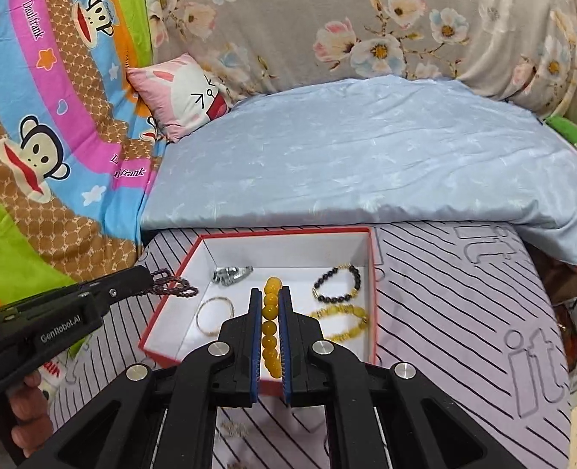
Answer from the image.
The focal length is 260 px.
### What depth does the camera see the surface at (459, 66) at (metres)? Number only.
0.746

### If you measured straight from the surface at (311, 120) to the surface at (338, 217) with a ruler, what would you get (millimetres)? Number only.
450

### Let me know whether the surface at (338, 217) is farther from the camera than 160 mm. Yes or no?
Yes.

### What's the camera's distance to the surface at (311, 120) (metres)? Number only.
0.723

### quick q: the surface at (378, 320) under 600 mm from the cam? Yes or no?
Yes.

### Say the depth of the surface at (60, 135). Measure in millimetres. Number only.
429

